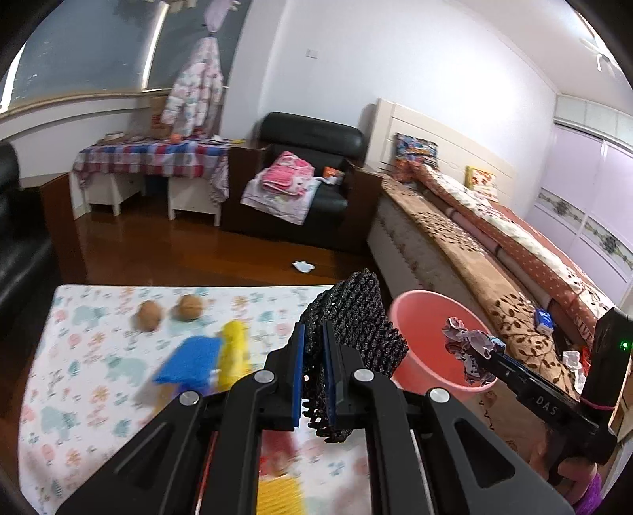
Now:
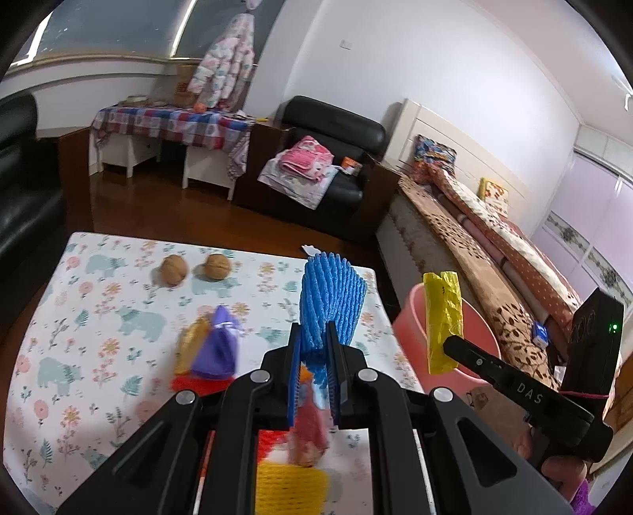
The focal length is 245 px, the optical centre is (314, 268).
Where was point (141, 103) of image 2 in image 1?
[119, 139]
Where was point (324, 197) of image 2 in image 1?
[309, 211]
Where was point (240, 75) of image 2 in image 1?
[211, 99]
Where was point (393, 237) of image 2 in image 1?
[384, 241]
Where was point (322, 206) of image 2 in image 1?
[309, 221]
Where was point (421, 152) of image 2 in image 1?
[402, 150]
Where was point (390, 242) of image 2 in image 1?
[381, 246]
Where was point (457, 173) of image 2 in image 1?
[440, 166]
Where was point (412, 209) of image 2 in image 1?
[398, 210]
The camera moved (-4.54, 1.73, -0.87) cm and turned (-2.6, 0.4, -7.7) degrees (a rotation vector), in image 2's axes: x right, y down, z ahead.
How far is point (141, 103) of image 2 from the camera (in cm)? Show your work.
In image 1: (119, 139)
Lens distortion: too large to triangulate
Depth by eye ≈ 117.8 cm
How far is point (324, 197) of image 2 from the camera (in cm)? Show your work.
In image 1: (309, 211)
Lens distortion: small
With the camera's turn undone = (309, 211) rotated by (2.6, -0.4, 7.7) degrees = (316, 199)
Shift in x = 316 − 324 = -8 px, too small to triangulate
Depth by eye ≈ 136.5 cm
